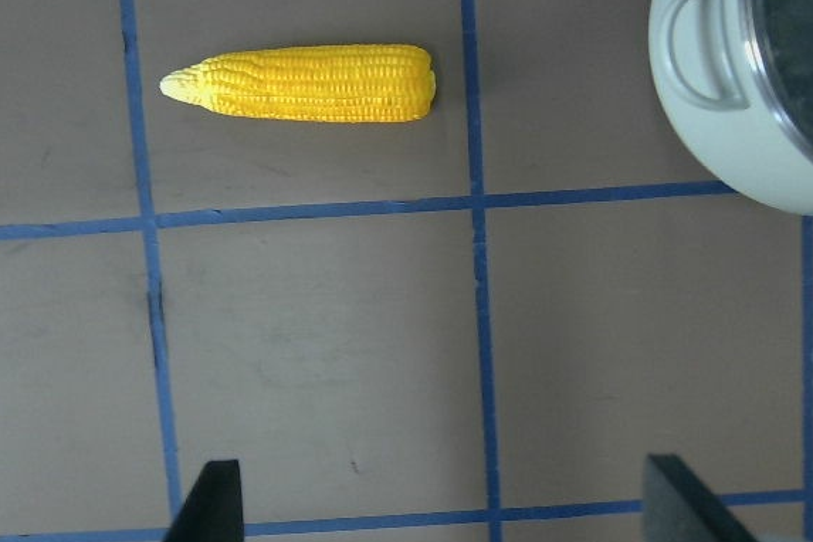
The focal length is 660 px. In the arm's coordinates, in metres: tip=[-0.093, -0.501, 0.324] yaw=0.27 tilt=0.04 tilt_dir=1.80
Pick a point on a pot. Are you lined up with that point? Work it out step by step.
Pot: pixel (742, 10)
Going straight down, the gripper lands at: (402, 283)
Gap right in the picture ~ 0.168 m
Gap up in the picture ~ 0.158 m
Picture right, in the arm's axes = (cos(yaw), sin(yaw)) = (cos(0.27), sin(0.27)) = (0.964, 0.267)
Picture up, in the arm's axes = (-sin(yaw), cos(yaw)) = (-0.267, 0.964)
Move = gap right * picture right + gap up * picture up = 0.168 * (0.964, 0.267) + 0.158 * (-0.267, 0.964) = (0.120, 0.197) m
New position = tip + move = (-0.093, -0.501) + (0.120, 0.197) = (0.027, -0.304) m
Length of the move = sqrt(0.120**2 + 0.197**2) = 0.231 m
Lined up (within 0.02 m)? 0.231 >= 0.02, so no
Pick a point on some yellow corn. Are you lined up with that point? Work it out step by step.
Yellow corn: pixel (335, 84)
Going straight down, the gripper lands at: (402, 283)
Gap right in the picture ~ -0.044 m
Gap up in the picture ~ 0.137 m
Picture right, in the arm's axes = (cos(yaw), sin(yaw)) = (cos(0.27), sin(0.27)) = (0.964, 0.267)
Picture up, in the arm's axes = (-sin(yaw), cos(yaw)) = (-0.267, 0.964)
Move = gap right * picture right + gap up * picture up = -0.044 * (0.964, 0.267) + 0.137 * (-0.267, 0.964) = (-0.079, 0.120) m
New position = tip + move = (-0.093, -0.501) + (-0.079, 0.120) = (-0.172, -0.381) m
Length of the move = sqrt((-0.079)**2 + 0.120**2) = 0.144 m
Lined up (within 0.02 m)? 0.144 >= 0.02, so no
